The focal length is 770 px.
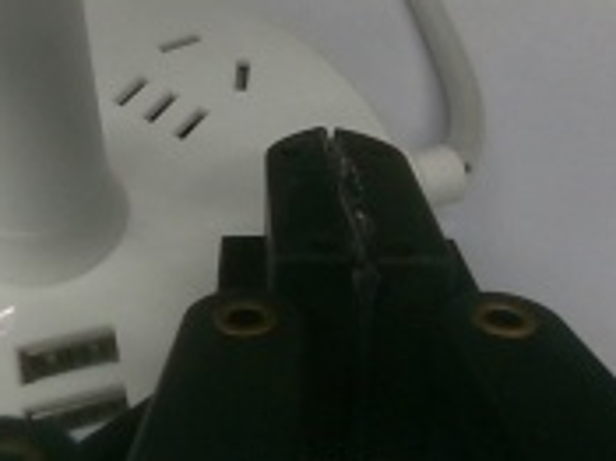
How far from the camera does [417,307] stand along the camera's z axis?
0.078 metres

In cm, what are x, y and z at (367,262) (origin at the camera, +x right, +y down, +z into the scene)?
(0.6, 0.3, 7.7)

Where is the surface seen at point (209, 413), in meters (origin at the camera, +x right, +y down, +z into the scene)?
(-0.008, 0.014, 0.062)

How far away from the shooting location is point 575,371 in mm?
68

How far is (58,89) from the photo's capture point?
84mm

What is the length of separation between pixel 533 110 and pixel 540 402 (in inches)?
4.82

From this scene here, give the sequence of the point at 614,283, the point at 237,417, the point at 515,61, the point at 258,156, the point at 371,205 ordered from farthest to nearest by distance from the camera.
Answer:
1. the point at 515,61
2. the point at 614,283
3. the point at 258,156
4. the point at 371,205
5. the point at 237,417

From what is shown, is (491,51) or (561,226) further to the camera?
(491,51)

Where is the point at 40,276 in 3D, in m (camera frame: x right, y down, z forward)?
(-0.038, 0.006, 0.105)

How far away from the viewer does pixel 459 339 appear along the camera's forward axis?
0.072m

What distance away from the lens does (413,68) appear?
18.0 centimetres

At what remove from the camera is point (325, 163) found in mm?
94

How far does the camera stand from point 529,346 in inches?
2.80

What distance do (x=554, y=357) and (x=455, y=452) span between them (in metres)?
0.013

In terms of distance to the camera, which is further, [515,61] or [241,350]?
[515,61]

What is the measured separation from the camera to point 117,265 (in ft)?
0.359

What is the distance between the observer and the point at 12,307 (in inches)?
4.10

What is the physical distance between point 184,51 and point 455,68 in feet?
0.215

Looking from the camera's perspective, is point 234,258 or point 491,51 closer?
point 234,258

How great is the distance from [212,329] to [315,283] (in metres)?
0.012

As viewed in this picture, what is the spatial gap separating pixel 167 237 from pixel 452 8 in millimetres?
113

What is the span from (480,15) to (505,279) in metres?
0.076

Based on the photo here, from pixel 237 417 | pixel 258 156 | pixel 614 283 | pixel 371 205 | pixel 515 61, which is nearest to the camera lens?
pixel 237 417
